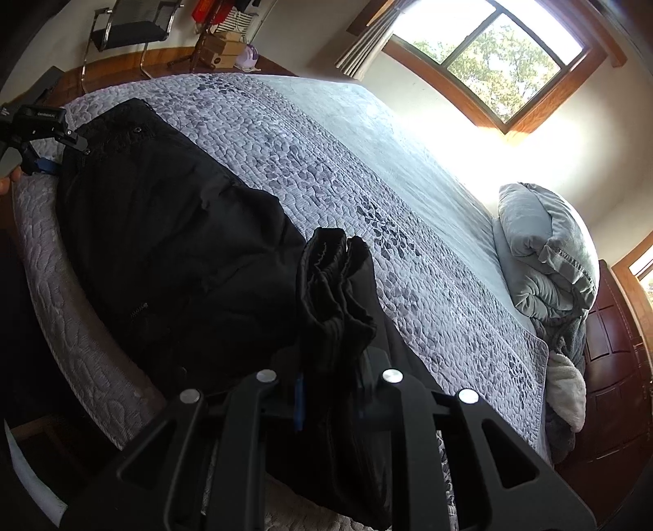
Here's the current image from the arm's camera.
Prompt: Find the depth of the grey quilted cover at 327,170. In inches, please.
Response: 21 in.

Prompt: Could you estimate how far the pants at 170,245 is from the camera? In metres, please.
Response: Somewhere near 0.21 m.

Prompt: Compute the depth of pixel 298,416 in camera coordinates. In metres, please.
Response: 0.07 m or so.

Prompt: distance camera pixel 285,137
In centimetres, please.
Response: I'd estimate 50 cm.

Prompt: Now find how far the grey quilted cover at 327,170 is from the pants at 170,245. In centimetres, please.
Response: They're about 40 cm apart.

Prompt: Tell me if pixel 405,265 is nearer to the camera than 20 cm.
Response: No.

